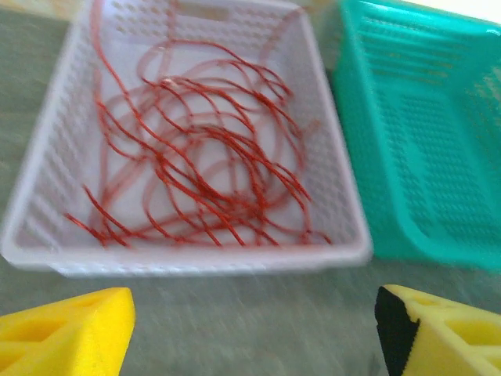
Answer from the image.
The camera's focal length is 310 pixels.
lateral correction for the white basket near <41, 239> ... left
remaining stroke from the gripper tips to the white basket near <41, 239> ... 11 centimeters
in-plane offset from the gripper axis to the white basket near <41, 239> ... left 15 centimeters, down 6 centimeters
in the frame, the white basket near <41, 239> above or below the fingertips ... above
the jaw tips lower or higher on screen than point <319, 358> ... higher
